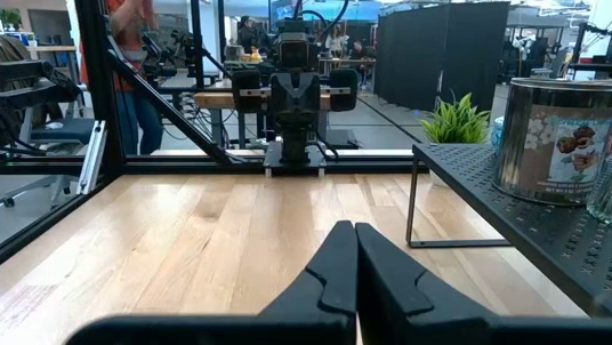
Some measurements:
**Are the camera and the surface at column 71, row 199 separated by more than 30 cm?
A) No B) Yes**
B

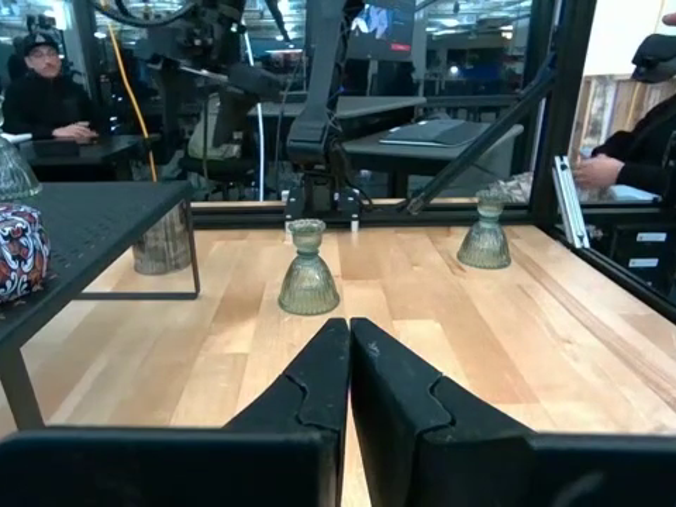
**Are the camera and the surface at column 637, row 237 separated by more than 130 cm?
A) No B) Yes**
A

